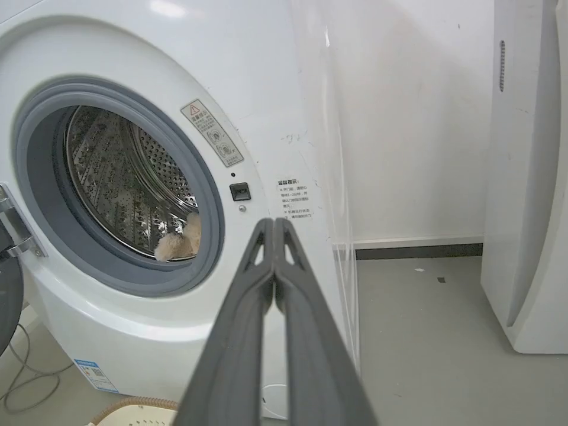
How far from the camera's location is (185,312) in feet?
1.565

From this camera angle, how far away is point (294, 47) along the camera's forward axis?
248 millimetres

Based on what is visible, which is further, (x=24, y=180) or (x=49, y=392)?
(x=49, y=392)

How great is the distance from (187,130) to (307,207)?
6.36 inches

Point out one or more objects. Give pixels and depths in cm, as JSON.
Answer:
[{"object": "washer", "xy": [158, 89], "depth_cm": 30.8}, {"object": "toy", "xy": [178, 242], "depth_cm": 55.8}]

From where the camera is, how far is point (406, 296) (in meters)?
0.792

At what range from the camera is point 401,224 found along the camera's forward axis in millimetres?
868

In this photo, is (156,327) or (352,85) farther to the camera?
(352,85)

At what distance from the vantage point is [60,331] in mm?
566

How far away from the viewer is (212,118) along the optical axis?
310mm

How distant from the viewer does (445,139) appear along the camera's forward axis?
0.725 m

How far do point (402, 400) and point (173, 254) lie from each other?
1.698ft

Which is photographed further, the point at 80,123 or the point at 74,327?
the point at 74,327

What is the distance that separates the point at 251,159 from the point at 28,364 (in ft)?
3.397

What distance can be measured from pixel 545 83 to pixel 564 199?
15.9 centimetres

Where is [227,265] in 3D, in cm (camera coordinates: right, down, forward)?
(-8.0, 7.4, 40.8)

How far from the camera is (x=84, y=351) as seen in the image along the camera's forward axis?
0.581 metres

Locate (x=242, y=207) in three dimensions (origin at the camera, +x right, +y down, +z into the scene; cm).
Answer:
(-5.1, -0.7, 35.3)
